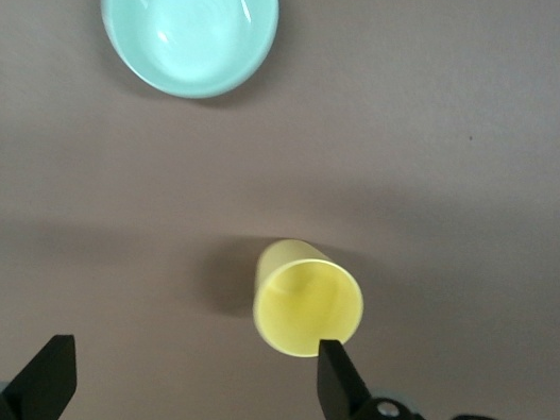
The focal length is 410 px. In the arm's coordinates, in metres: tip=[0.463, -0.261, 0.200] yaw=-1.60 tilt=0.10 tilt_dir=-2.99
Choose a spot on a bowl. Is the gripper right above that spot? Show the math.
Bowl: pixel (190, 18)
Spot straight below the gripper: (207, 234)
Offset right in the image ≈ -0.008 m
Offset up in the image ≈ 0.178 m
Image right, in the arm's axes = (cos(yaw), sin(yaw)) = (cos(-1.60), sin(-1.60)) = (-0.029, -1.000)
Image up, in the arm's axes = (-sin(yaw), cos(yaw)) = (1.000, -0.029)
Move = offset right · image right + offset up · image up = -0.008 · (-0.029, -1.000) + 0.178 · (1.000, -0.029) = (0.178, 0.003) m
New position = tip + move = (0.463, -0.261) + (0.178, 0.003) = (0.641, -0.258) m
Length of the move = √(0.178² + 0.003²) = 0.178 m
Lined up (within 0.02 m)? 0.178 ≥ 0.02, so no
